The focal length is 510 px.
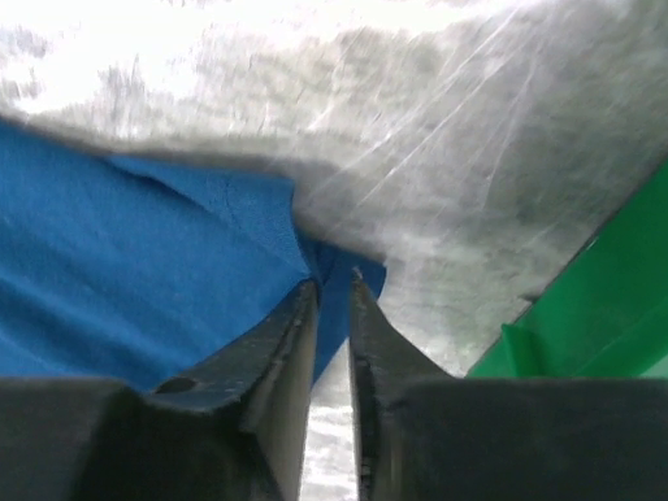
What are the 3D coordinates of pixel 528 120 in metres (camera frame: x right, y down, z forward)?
(0.057, -0.038, 0.145)

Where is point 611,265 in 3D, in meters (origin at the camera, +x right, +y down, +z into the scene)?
(0.085, 0.005, 0.153)

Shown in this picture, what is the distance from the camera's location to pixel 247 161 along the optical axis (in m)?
0.162

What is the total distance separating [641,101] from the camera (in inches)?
5.45

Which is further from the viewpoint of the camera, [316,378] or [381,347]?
[316,378]

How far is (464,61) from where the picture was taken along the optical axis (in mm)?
136

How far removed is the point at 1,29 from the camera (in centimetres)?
14.1

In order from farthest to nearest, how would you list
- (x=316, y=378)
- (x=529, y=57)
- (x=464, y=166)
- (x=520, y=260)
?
(x=316, y=378) > (x=520, y=260) > (x=464, y=166) > (x=529, y=57)

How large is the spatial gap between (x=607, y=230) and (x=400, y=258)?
0.069 m

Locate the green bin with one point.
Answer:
(651, 296)

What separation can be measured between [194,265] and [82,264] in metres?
0.039

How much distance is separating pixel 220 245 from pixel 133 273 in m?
0.035

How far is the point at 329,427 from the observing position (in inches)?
10.09

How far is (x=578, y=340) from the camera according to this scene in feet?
0.504

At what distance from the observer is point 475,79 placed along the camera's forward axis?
13.9 centimetres

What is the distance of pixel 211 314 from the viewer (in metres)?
0.199

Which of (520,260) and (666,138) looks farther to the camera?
(520,260)

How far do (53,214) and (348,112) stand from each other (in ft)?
0.329
